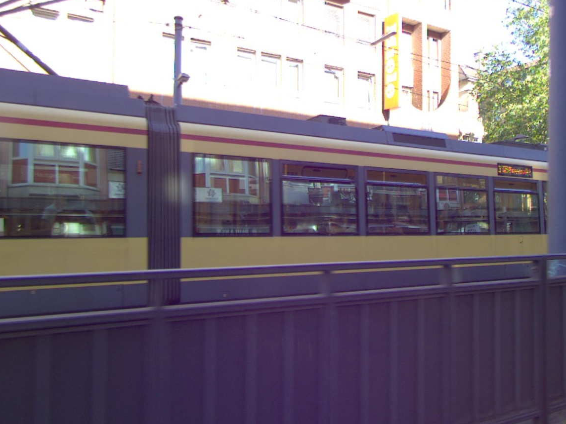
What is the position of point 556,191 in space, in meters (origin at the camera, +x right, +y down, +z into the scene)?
(1.81, -0.13, 3.13)

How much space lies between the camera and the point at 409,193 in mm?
12808

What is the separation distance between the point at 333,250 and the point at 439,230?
9.02ft

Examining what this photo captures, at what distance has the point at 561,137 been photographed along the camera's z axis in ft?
10.2

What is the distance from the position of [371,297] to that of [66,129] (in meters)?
6.11

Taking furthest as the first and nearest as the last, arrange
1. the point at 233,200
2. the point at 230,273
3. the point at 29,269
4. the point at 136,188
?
the point at 233,200, the point at 230,273, the point at 136,188, the point at 29,269

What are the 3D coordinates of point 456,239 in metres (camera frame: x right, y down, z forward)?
(3.70, 0.56, 10.18)

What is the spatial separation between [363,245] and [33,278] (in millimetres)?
5378

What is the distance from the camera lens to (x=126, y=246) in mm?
7136

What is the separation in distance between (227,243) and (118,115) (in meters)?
2.47

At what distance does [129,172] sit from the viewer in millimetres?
7222

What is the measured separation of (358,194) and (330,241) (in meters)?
1.02

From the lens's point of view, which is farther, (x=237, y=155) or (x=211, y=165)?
(x=211, y=165)

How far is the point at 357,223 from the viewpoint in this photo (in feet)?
29.7

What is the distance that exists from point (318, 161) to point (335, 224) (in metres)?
1.24

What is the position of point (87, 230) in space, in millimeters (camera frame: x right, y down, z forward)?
(-2719, 247, 6957)

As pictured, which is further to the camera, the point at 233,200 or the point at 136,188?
the point at 233,200

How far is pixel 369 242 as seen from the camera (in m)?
9.14

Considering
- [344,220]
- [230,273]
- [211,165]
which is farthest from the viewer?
[211,165]

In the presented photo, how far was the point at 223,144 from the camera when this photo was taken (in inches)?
310

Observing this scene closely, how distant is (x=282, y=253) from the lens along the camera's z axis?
829cm

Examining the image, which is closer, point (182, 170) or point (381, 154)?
point (182, 170)

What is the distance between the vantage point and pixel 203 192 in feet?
33.0
